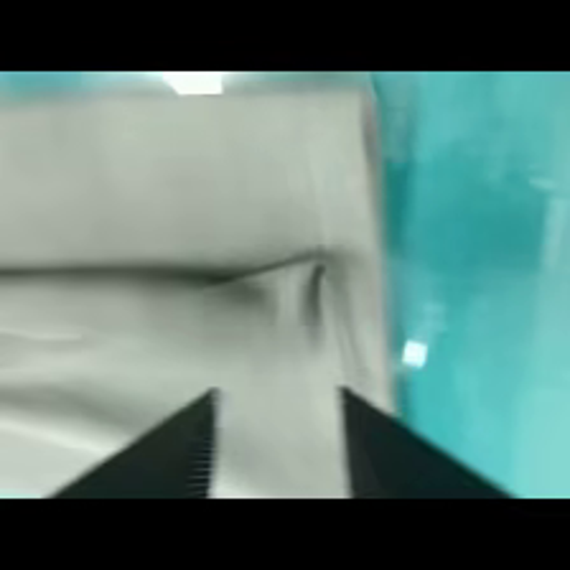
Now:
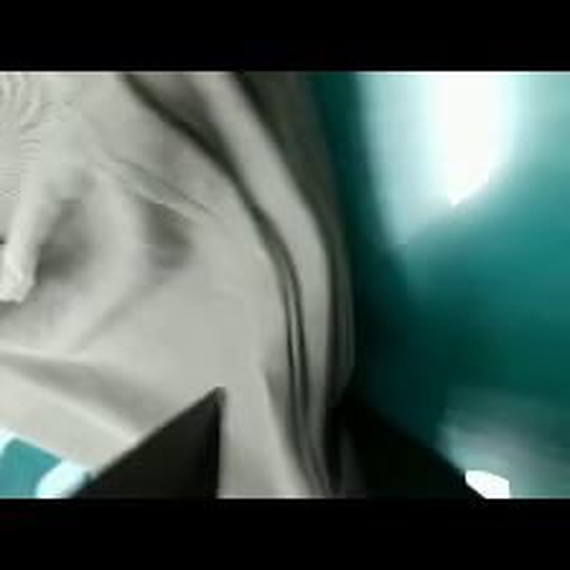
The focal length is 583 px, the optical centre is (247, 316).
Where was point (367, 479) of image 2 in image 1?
on the gripper
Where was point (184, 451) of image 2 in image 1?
on the gripper
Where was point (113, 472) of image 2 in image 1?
on the gripper
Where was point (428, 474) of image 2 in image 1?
on the gripper
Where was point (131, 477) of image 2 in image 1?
on the gripper
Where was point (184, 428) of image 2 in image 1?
on the gripper
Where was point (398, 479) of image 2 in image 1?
on the gripper
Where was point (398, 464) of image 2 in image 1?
on the gripper
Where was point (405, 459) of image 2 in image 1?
on the gripper
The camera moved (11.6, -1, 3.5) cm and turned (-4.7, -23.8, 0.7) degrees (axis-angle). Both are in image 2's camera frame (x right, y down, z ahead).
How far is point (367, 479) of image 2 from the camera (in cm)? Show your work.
In image 1: it moves with the camera, so can't triangulate
Estimated depth ≈ 12.5 cm
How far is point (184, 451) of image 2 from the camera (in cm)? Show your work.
In image 1: it moves with the camera, so can't triangulate
Estimated depth ≈ 12.5 cm
